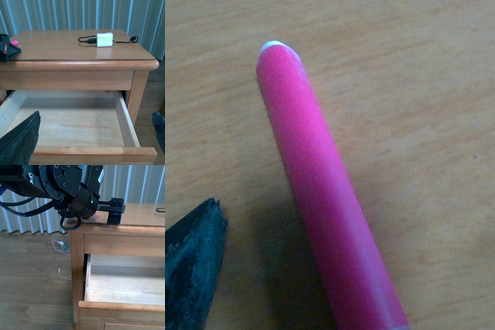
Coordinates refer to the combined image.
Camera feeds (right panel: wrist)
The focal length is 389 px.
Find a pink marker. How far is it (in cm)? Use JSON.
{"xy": [323, 213], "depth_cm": 9.6}
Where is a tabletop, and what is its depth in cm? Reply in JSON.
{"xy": [468, 18], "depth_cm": 16.0}
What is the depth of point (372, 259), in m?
0.090
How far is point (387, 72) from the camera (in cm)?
14.1
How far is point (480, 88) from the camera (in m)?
0.136
